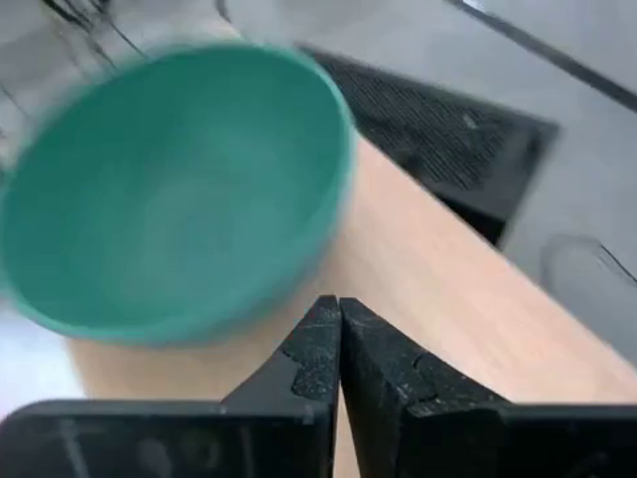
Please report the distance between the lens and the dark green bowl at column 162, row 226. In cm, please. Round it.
22 centimetres
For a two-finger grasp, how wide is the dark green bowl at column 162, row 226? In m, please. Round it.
0.14 metres
